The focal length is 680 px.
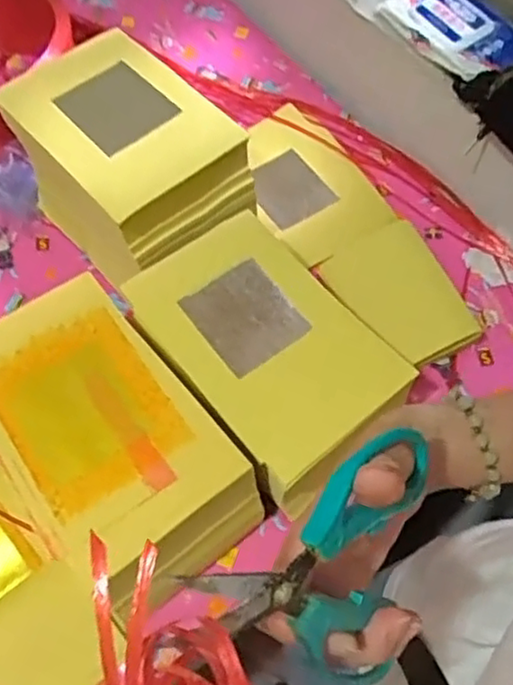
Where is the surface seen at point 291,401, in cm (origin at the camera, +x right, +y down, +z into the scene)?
(3.1, 5.3, 60.1)

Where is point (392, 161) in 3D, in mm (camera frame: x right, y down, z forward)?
(175, -231, 867)

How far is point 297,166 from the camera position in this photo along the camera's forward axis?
0.857 metres

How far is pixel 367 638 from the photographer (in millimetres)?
293

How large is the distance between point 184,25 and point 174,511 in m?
0.777

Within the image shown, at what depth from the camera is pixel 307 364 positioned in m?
0.618

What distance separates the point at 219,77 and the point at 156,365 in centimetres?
52.9

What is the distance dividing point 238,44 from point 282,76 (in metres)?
0.105

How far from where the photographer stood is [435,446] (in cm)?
36.5

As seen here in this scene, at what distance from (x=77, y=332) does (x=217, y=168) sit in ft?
0.695

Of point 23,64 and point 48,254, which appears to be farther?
point 23,64

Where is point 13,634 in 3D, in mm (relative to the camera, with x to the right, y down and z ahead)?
(-210, 252, 585)

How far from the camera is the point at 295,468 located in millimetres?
579

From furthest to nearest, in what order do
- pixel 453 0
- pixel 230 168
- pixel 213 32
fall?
pixel 213 32 > pixel 453 0 > pixel 230 168

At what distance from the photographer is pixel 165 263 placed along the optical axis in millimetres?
669

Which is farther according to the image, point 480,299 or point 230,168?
point 480,299

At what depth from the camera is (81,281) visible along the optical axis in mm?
636

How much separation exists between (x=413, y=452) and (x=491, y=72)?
0.561 meters

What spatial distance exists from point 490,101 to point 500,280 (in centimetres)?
19.8

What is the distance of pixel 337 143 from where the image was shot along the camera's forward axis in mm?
885

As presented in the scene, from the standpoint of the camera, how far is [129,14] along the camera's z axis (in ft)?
3.346

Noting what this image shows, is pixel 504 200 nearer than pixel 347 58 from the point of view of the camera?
Yes

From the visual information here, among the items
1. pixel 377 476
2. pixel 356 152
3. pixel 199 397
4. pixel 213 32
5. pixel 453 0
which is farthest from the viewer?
pixel 213 32
